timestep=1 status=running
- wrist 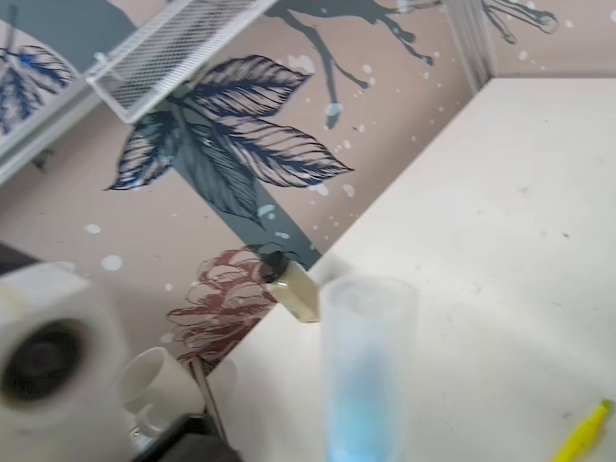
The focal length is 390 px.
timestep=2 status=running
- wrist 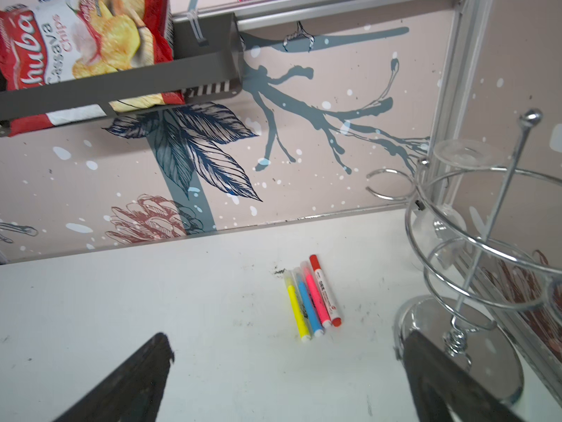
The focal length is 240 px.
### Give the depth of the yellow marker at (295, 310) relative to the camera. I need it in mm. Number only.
408

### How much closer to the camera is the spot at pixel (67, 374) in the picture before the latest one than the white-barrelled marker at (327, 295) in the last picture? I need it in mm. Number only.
306

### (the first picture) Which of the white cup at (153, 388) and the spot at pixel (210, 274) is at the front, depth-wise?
white cup at (153, 388)

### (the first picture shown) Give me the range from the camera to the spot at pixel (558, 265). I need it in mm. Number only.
382

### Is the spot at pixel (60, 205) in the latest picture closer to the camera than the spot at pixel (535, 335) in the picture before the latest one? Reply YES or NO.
NO

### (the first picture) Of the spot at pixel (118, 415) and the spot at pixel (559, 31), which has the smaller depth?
spot at pixel (118, 415)

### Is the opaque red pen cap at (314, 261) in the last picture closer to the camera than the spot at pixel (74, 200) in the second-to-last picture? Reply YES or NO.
YES

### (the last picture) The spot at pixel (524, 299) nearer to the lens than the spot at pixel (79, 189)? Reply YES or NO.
YES

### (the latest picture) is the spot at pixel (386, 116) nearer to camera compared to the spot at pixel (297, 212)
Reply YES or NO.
YES

